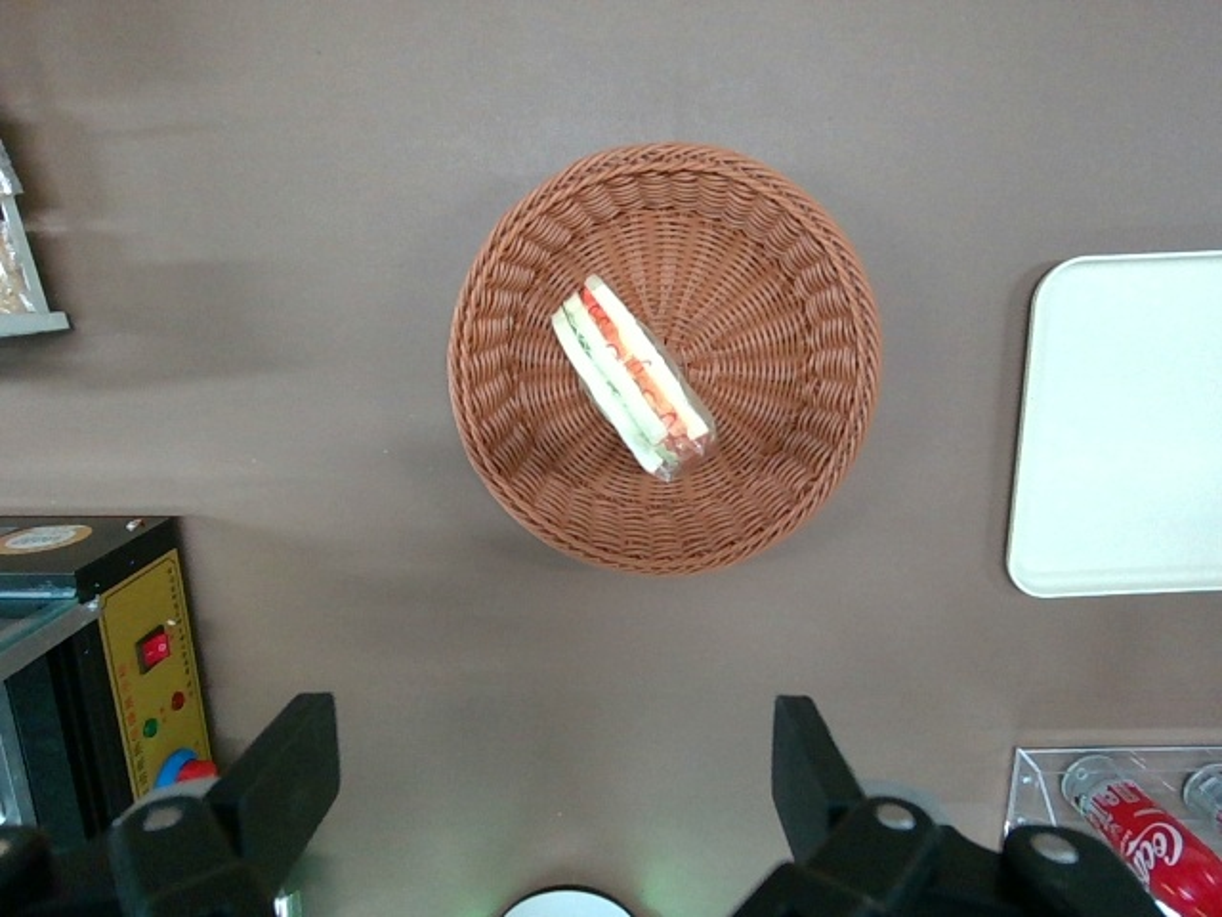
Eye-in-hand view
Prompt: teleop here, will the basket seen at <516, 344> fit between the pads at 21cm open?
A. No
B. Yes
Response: A

